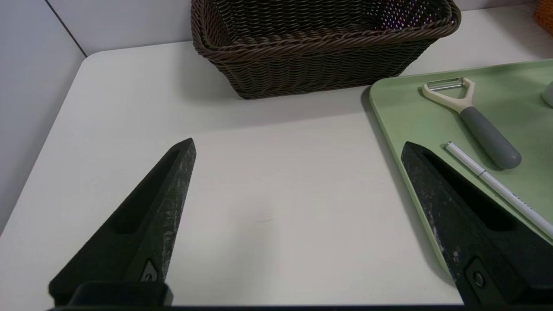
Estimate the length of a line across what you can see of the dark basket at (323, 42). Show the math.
Real size ≈ 26.5 cm
Edges: (195, 49), (425, 49)
Size in pixels = 425 − 195 = 230 px
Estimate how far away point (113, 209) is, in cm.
29.7
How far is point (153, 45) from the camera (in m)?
0.475
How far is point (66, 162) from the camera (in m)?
0.338
